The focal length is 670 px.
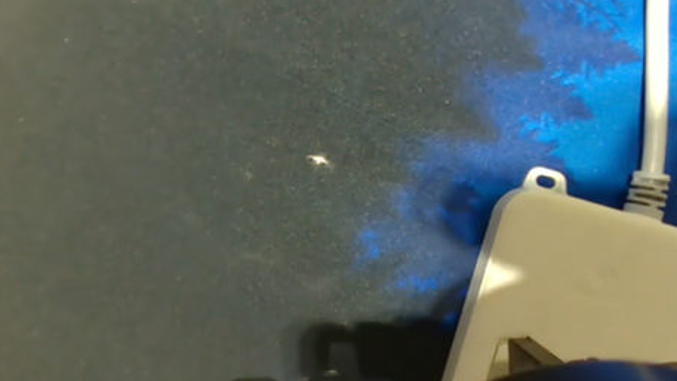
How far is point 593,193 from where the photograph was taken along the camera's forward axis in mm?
249

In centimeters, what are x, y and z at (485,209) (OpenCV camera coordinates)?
(5.4, 0.7, 25.0)

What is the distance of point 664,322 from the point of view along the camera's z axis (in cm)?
22.7

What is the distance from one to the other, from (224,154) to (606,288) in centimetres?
14.3

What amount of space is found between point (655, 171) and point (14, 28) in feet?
0.806

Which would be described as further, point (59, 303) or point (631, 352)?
point (59, 303)

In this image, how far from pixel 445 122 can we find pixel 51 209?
15.4 centimetres

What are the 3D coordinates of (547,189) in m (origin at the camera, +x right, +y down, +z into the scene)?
(0.077, -0.001, 0.249)

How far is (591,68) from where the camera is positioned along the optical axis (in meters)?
0.249

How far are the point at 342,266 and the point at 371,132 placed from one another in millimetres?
51

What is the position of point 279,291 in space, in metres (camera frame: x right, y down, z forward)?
(-0.022, 0.038, 0.252)

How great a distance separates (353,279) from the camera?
0.252 metres

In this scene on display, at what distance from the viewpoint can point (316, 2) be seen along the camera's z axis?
25.3cm

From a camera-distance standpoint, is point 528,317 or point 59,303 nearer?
point 528,317

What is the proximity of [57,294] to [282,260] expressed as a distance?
0.088 meters

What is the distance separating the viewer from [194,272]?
25.4 cm

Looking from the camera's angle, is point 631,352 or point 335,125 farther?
point 335,125

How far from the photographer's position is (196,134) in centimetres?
25.4

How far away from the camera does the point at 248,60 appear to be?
9.98 inches

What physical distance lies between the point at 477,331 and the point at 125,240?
13.5 centimetres

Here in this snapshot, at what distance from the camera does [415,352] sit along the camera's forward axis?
0.822 feet
